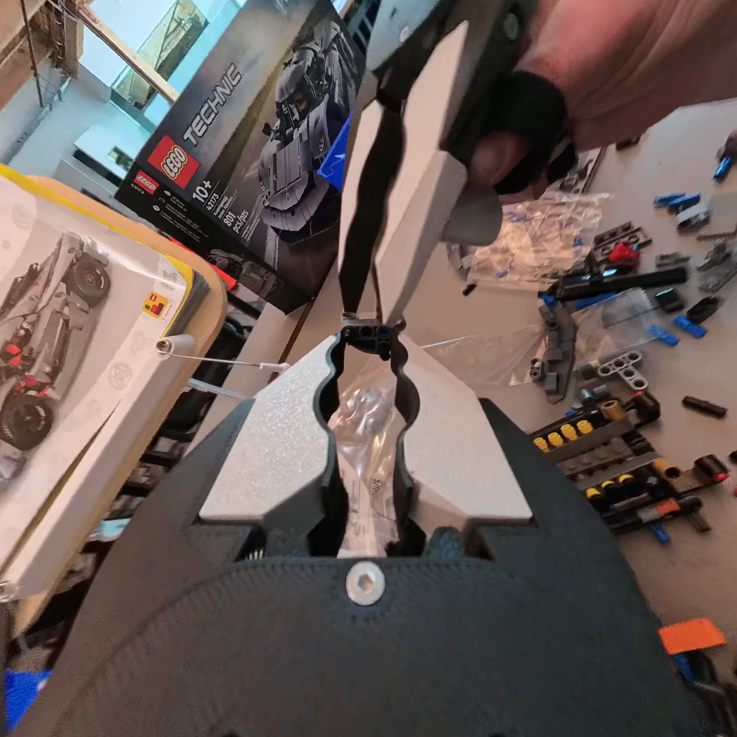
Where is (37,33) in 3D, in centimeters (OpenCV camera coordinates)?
(-476.2, -481.8, 445.3)

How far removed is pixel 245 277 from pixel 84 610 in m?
0.474

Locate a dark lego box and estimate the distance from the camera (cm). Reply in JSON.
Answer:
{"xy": [247, 159], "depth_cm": 40.3}

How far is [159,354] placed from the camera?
0.753 ft

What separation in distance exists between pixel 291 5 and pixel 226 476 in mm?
616

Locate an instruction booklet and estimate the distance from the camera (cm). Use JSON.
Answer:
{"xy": [80, 339], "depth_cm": 23.6}

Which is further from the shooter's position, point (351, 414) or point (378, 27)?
point (351, 414)

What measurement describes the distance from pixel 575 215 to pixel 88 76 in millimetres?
8098

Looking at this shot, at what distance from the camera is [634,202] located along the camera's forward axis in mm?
235

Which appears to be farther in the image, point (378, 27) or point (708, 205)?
point (708, 205)

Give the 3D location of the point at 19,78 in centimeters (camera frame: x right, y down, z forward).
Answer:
(-500.6, -415.4, 442.9)

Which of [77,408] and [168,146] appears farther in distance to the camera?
[168,146]

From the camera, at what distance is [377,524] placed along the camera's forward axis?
22.0 cm

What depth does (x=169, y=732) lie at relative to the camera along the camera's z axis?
0.119 feet

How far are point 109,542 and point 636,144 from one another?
2.471 m

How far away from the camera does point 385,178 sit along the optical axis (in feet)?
0.496

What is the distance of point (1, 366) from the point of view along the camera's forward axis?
0.750 feet

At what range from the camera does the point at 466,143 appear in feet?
0.345

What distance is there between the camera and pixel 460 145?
4.13 inches
